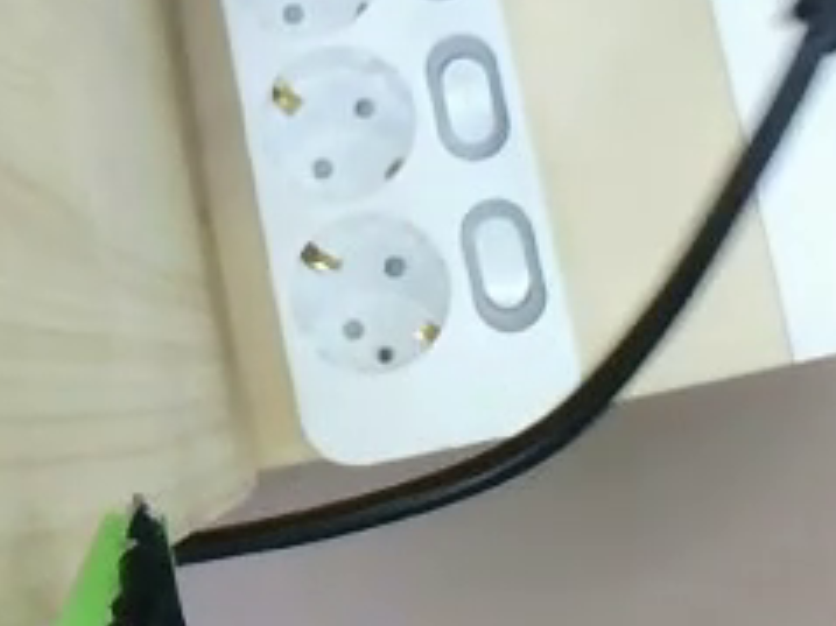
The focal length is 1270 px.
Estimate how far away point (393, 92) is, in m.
0.30
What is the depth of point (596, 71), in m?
0.34
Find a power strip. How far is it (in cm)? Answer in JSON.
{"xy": [379, 96], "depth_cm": 30.5}
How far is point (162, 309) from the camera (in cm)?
25.7
